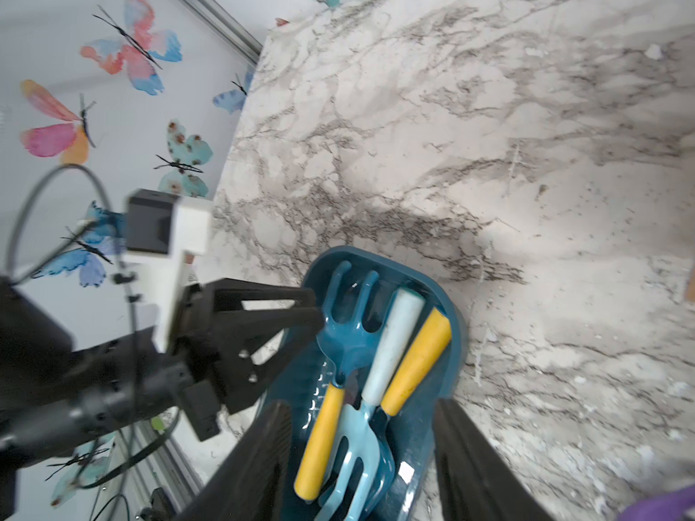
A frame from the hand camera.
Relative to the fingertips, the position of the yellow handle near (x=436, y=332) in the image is higher.
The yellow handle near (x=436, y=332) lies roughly 15 centimeters from the fingertips.
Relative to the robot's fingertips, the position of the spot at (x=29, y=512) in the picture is lower.
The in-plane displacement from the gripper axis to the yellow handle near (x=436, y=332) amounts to 6 centimeters to the right and 7 centimeters down.
